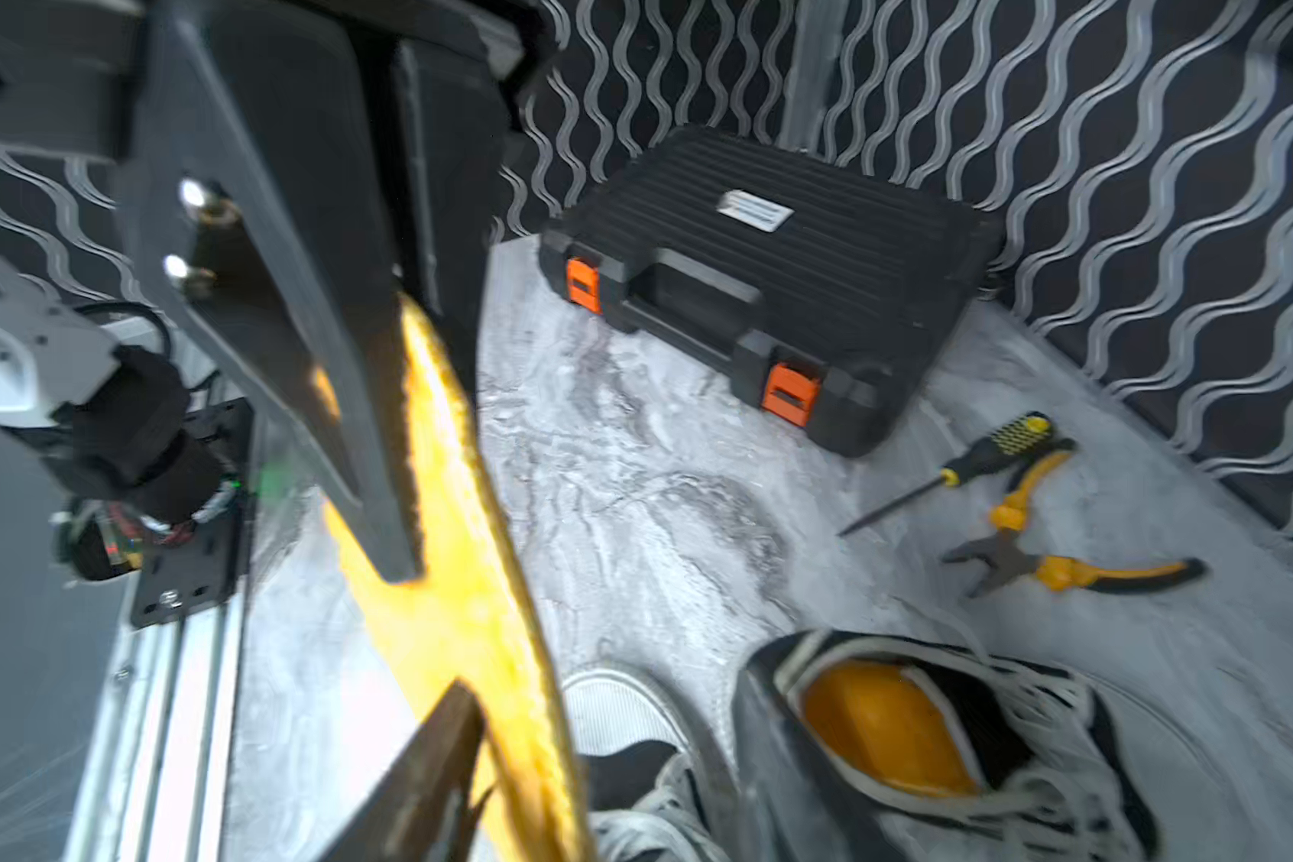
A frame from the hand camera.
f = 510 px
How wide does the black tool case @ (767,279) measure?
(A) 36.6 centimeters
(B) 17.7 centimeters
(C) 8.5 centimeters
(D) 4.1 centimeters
(A)
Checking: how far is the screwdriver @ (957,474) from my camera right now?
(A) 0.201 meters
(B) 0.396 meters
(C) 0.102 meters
(B)
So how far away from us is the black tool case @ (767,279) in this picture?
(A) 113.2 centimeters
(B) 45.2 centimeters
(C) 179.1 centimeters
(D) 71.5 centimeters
(B)
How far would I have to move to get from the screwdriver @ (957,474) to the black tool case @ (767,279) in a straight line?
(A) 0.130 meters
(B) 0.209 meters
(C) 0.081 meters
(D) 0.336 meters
(B)
